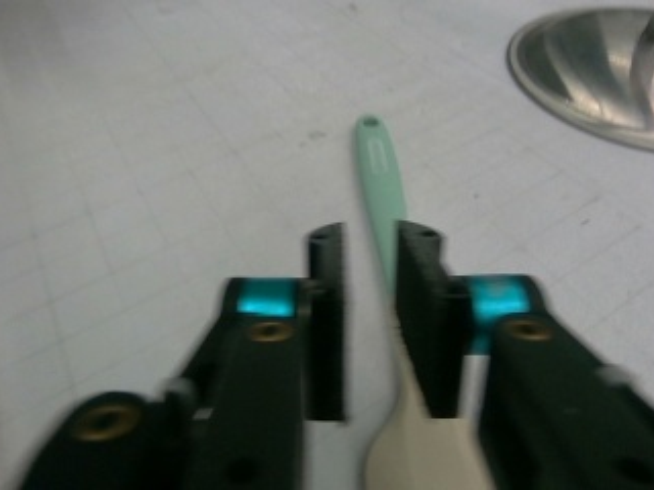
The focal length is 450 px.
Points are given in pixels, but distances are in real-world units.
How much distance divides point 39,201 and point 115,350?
95 millimetres

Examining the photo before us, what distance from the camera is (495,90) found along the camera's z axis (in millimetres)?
241

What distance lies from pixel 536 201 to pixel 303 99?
0.429 ft

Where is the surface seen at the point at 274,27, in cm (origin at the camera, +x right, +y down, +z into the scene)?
(-3.5, -14.7, 29.9)

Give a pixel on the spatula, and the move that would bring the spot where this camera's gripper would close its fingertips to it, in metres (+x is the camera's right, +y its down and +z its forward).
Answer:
[379,184], offset (0.015, -0.033, 0.082)

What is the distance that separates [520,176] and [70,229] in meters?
0.198

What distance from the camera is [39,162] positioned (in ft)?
0.719

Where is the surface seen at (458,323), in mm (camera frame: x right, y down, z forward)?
(22, 13, 73)

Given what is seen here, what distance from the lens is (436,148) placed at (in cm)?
21.3

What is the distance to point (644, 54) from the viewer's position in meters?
0.241

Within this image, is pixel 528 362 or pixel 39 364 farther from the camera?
pixel 39 364

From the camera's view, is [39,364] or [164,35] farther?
[164,35]

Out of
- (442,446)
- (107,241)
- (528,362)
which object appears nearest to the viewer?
(528,362)

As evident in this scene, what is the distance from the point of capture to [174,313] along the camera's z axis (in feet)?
0.530

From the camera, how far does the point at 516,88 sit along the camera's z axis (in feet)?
0.792

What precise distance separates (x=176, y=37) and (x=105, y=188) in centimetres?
14.5

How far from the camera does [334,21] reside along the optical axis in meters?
0.301

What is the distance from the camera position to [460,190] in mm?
194
